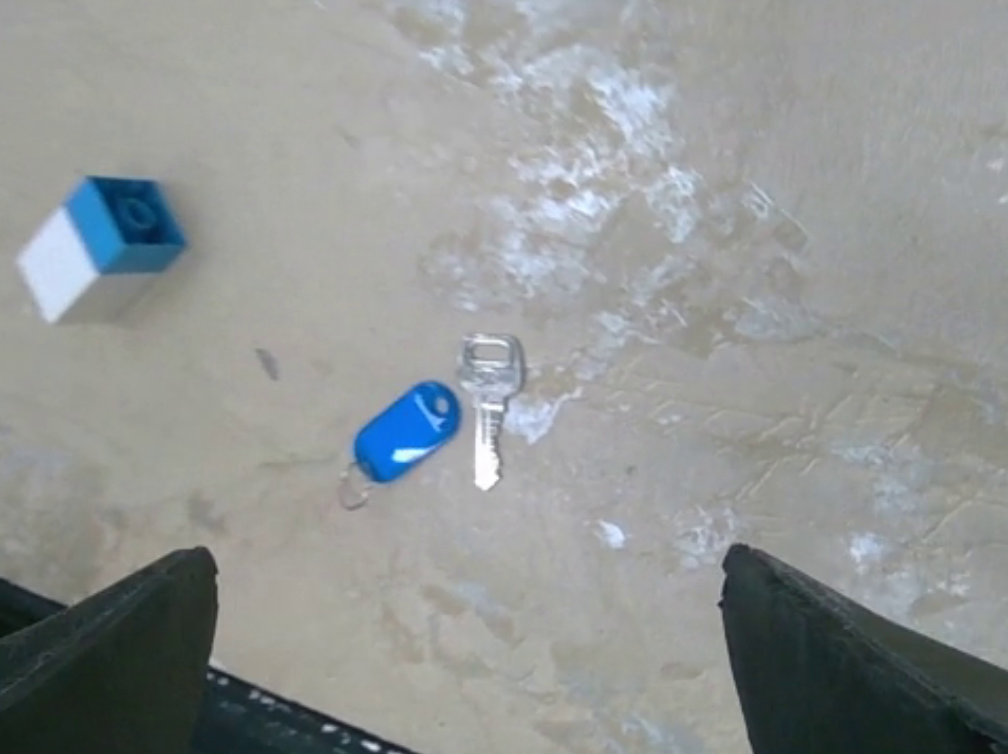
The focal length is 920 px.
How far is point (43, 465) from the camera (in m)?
0.46
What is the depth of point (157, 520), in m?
0.42
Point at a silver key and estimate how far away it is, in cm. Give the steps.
Pixel: (489, 349)
Endpoints: (491, 334), (491, 486)
Apparent size = 486 - 334 = 152 px
Real size ≈ 5.4 cm
Distance = focal length × real size / apparent size = 920 × 5.4 / 152 = 32.7 cm
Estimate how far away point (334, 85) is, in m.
0.34
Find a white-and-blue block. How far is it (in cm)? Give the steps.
Pixel: (108, 243)
Endpoints: (40, 313), (157, 188)
Apparent size = √((157 - 40)² + (313 - 188)²) = 171 px
Real size ≈ 7.3 cm
Distance = focal length × real size / apparent size = 920 × 7.3 / 171 = 39.3 cm
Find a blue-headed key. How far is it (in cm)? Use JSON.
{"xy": [413, 425], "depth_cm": 33.5}
